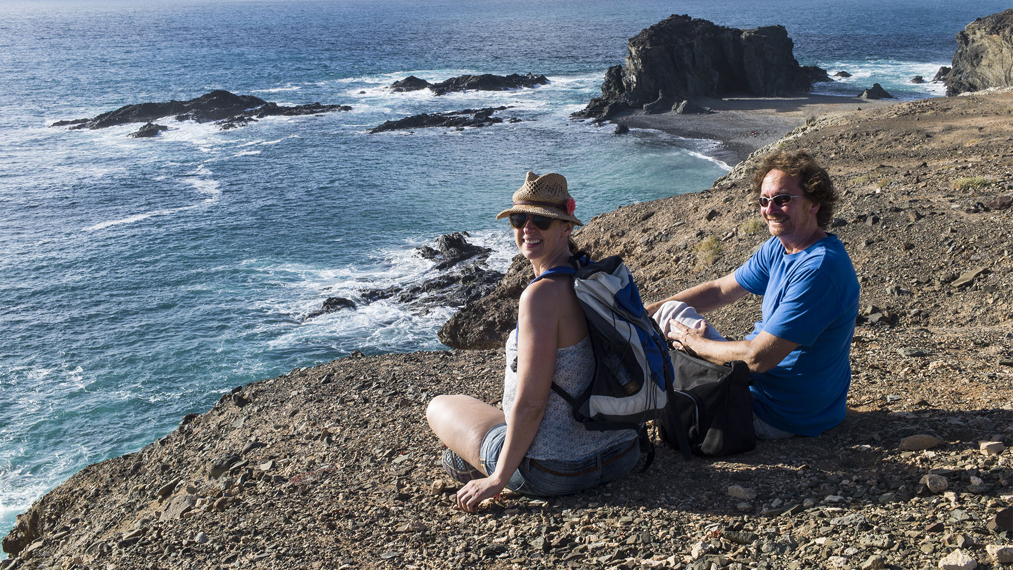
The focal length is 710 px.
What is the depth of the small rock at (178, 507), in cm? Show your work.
Endpoints: (160, 521), (193, 494)
Physical size ≈ 39.8 cm
Size in pixels = √((193 − 160)² + (521 − 494)²) = 43 px
Depth = focal length × physical size / size in pixels = 710 × 39.8 / 43 = 657.2 cm
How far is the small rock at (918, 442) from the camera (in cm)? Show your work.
Endpoints: (898, 448), (942, 440)
Physical size ≈ 27.4 cm
Size in pixels = √((942 − 898)² + (448 − 440)²) = 45 px
Depth = focal length × physical size / size in pixels = 710 × 27.4 / 45 = 432.3 cm
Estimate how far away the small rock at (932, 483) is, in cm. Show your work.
Endpoints: (919, 482), (948, 482)
Physical size ≈ 15.6 cm
Size in pixels = 948 − 919 = 29 px
Depth = focal length × physical size / size in pixels = 710 × 15.6 / 29 = 381.9 cm
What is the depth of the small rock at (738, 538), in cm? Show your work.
Endpoints: (722, 534), (757, 539)
Physical size ≈ 18.8 cm
Size in pixels = √((757 − 722)² + (539 − 534)²) = 35 px
Depth = focal length × physical size / size in pixels = 710 × 18.8 / 35 = 381.4 cm
